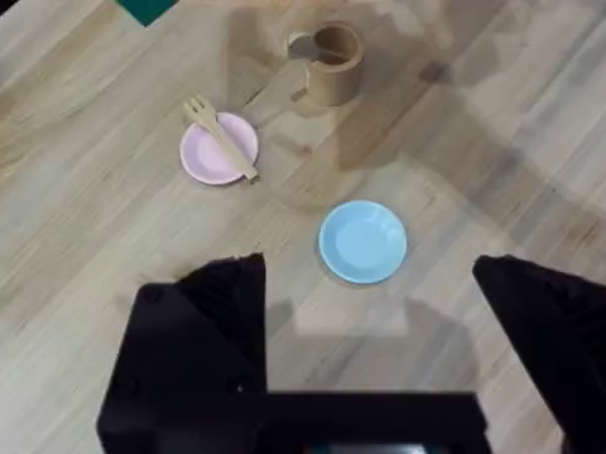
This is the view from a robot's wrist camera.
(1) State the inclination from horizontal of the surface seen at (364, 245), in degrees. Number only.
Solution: 1
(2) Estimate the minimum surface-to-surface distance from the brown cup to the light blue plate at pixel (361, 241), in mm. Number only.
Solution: 106
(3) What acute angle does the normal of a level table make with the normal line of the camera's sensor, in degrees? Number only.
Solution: 18
